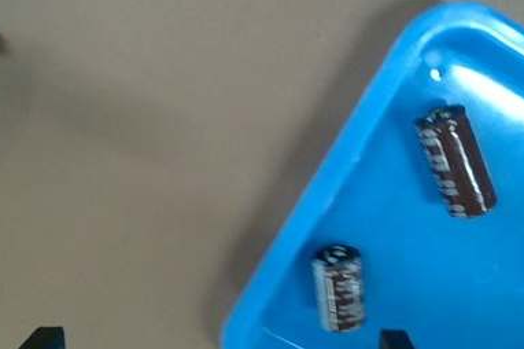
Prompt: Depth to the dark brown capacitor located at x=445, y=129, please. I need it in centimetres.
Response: around 29.0 cm

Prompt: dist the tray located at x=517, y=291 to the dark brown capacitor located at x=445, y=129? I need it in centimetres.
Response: around 13.7 cm

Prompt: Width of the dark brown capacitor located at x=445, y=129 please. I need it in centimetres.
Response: around 2.8 cm

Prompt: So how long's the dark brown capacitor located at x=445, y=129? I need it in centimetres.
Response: around 6.5 cm

